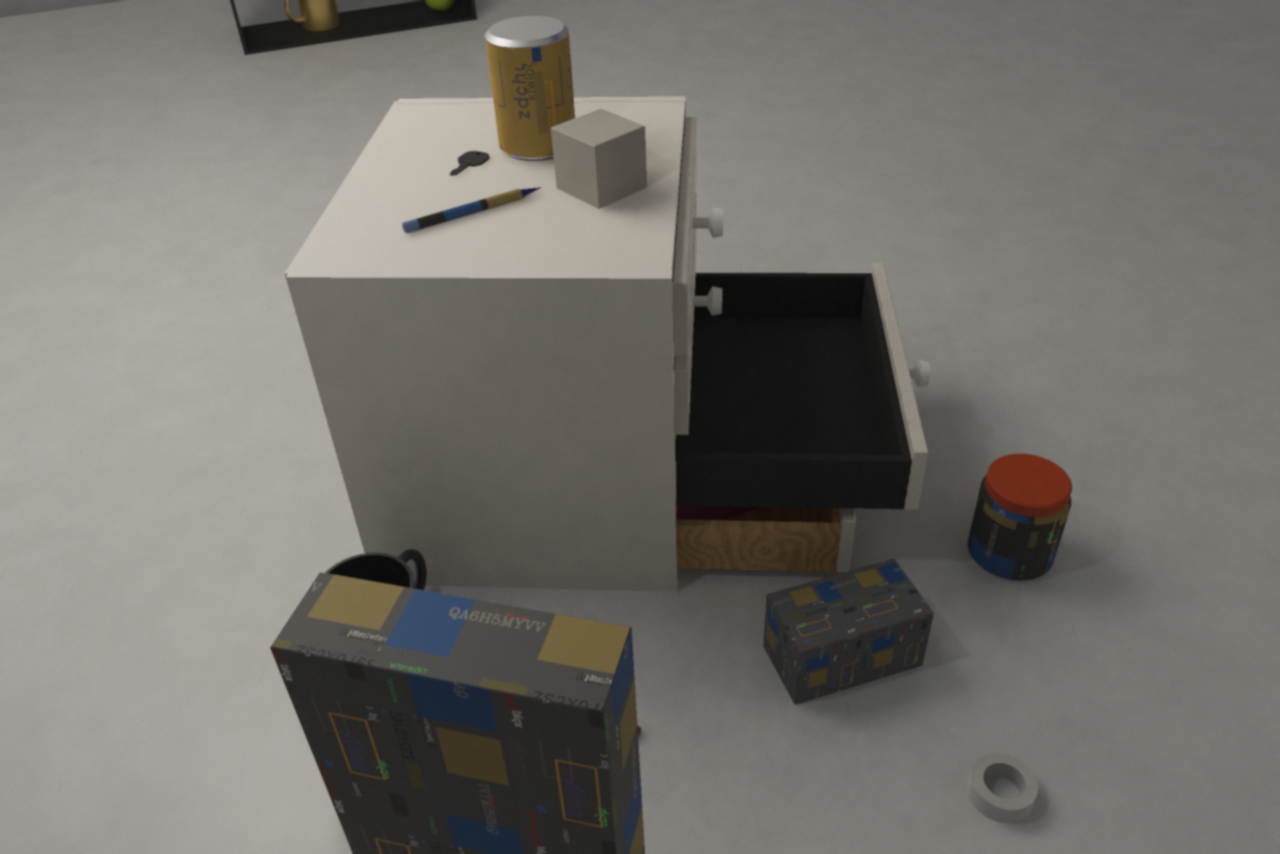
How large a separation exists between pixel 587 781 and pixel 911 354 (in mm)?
844

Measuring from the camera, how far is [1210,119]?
181.8 centimetres

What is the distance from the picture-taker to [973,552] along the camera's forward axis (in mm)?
1013

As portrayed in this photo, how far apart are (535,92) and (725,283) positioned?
0.345 m

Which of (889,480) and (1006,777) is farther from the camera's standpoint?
(889,480)

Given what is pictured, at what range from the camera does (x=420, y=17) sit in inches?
93.99

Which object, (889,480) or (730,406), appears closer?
(889,480)

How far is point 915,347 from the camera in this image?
1310 mm

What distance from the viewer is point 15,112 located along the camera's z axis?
80.18 inches

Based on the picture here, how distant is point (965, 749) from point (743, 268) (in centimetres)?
80.0

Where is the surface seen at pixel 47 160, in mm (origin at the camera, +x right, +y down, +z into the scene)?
(-1059, -476, 1852)

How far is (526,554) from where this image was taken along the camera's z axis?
3.233 feet

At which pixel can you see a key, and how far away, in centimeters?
(470, 161), 95.4 centimeters

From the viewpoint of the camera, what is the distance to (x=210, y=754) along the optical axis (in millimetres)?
880

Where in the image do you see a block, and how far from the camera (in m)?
(600, 157), 0.852 m

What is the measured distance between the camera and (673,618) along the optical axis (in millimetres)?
979

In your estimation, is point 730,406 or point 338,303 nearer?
point 338,303

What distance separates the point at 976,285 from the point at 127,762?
1.151m

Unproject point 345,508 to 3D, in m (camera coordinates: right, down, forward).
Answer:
(-0.316, 0.088, 1.113)
